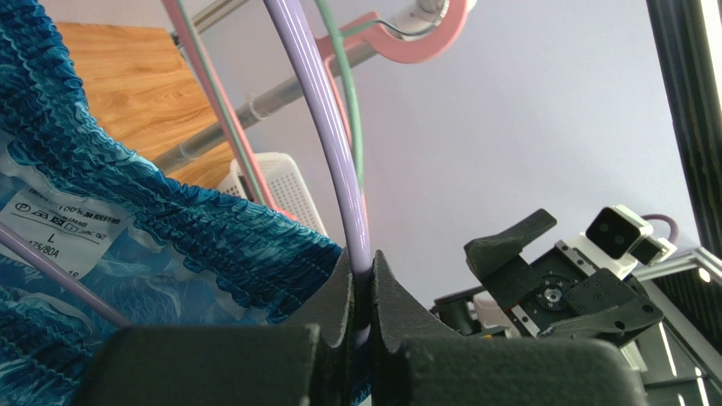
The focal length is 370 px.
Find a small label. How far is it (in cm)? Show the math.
Pixel: (69, 232)
Edge pixels: (25, 189), (106, 250)
Size in the image = sqrt((106 - 25)**2 + (250 - 189)**2) = 101 px
Physical size ~ 4.6 cm
Depth = focal length * physical size / size in the image = 370 * 4.6 / 101 = 16.9 cm
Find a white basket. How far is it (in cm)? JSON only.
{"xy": [282, 173], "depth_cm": 94.3}
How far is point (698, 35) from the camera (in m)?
2.05
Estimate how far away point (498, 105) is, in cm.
82.1
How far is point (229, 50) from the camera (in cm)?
90.5
